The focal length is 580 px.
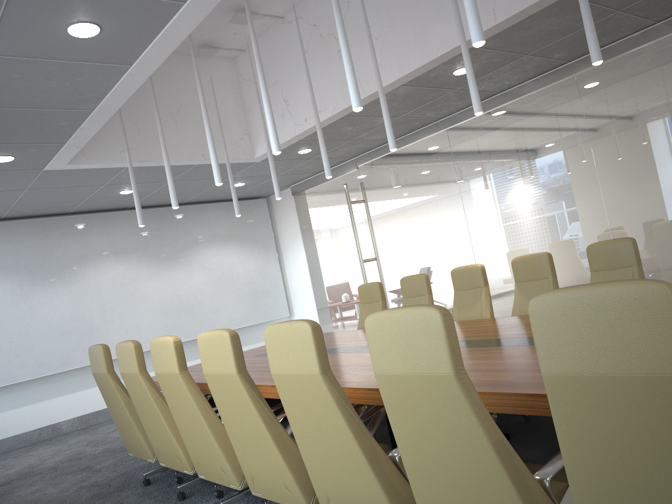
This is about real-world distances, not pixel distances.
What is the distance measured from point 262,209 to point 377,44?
6148mm

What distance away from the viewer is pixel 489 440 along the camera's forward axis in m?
2.10

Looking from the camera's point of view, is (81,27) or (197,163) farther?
(197,163)

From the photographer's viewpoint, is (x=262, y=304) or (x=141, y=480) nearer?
(x=141, y=480)

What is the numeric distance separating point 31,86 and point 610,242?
4.95 m

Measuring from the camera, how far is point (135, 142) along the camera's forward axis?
7.39 meters

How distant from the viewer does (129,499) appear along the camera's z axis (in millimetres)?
5202

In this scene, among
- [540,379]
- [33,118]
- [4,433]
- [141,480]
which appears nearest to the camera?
[540,379]

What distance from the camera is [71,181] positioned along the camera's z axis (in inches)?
302

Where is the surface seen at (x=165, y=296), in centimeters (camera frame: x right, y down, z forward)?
(-305, 80, 1042)

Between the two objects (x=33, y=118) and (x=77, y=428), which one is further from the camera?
(x=77, y=428)

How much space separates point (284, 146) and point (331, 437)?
5.82 meters

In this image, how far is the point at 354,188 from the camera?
1015cm

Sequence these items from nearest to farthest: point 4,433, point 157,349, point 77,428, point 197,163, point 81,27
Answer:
point 81,27
point 157,349
point 197,163
point 4,433
point 77,428

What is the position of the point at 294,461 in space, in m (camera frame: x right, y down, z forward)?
(-0.24, 1.22, 3.38)

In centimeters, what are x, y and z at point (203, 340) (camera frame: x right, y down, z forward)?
(-82, 55, 359)

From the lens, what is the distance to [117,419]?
548 centimetres

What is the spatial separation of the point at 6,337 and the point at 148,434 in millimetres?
5099

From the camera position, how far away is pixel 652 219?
6463mm

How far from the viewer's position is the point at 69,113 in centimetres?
525

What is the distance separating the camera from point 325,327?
11.3 m

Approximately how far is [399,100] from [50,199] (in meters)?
5.20

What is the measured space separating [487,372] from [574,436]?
1.37 m
